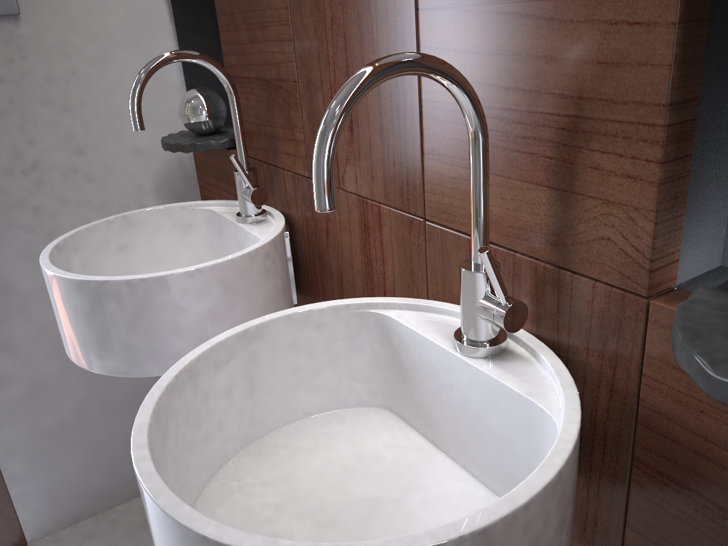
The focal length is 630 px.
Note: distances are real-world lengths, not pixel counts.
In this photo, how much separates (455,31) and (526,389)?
373mm

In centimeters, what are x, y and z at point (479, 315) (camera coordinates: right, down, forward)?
(12, 4, 65)

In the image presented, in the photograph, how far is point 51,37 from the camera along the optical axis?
4.38 ft

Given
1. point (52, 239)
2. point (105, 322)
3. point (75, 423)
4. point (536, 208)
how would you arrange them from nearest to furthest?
point (536, 208)
point (105, 322)
point (52, 239)
point (75, 423)

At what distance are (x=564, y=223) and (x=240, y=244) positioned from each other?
719 mm

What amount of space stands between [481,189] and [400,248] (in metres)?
0.26

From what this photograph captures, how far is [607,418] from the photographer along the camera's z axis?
2.03 ft

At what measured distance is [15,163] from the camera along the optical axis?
136 cm

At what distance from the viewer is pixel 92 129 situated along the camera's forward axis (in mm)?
1427

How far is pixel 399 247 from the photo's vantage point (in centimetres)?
86

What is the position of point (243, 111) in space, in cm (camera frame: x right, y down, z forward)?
(-23, -31, 121)

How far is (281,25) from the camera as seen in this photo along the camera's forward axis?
0.99m

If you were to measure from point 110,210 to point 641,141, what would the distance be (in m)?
1.29

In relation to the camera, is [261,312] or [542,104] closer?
[542,104]

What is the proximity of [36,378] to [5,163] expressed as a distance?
1.70 feet

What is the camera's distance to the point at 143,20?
1.42 metres

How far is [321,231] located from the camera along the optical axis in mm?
1058

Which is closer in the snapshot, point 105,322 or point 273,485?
point 273,485

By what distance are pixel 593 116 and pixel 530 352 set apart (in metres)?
0.25

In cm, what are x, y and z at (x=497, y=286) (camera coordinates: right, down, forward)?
(13, 1, 60)

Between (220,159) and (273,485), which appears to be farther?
(220,159)

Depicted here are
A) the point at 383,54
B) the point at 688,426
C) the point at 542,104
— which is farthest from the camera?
the point at 383,54

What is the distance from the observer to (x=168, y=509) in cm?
47
